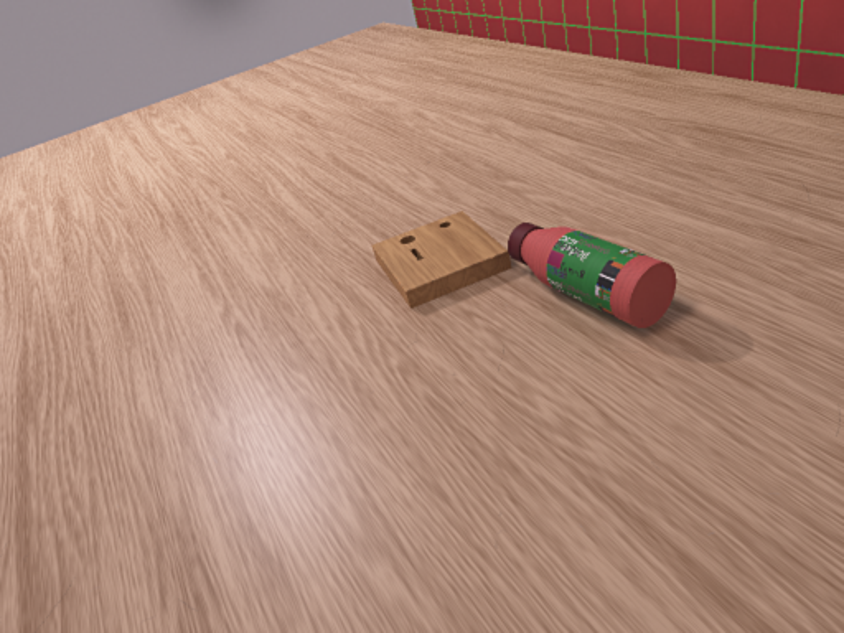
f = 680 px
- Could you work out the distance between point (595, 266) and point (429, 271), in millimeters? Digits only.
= 138
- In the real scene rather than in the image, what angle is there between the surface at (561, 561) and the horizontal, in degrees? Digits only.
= 0
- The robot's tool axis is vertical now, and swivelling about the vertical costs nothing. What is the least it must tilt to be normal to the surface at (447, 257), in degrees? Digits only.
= 0
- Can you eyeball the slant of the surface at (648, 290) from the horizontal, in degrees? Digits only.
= 90
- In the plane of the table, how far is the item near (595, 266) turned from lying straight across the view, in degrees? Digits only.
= 55
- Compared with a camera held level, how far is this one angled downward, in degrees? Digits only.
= 33
